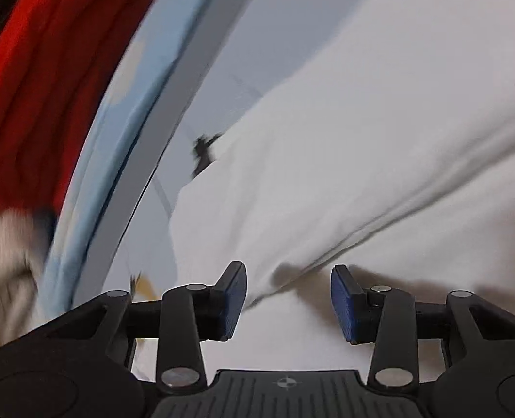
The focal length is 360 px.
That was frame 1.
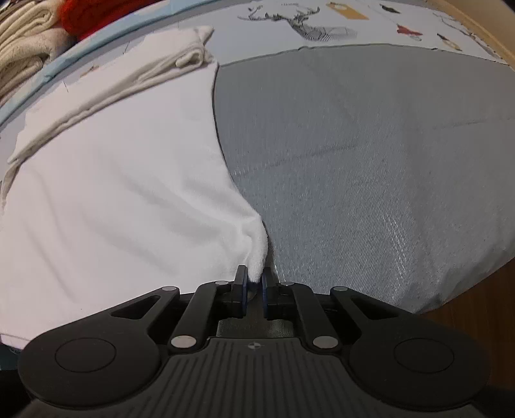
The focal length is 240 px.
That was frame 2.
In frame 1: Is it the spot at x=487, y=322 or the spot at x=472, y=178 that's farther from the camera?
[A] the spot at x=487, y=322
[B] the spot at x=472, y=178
B

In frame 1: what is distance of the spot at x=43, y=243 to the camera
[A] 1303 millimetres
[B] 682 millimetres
B

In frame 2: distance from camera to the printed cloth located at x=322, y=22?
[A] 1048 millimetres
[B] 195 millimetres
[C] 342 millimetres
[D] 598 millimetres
C

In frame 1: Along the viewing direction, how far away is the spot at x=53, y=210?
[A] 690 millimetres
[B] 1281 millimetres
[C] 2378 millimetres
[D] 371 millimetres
A

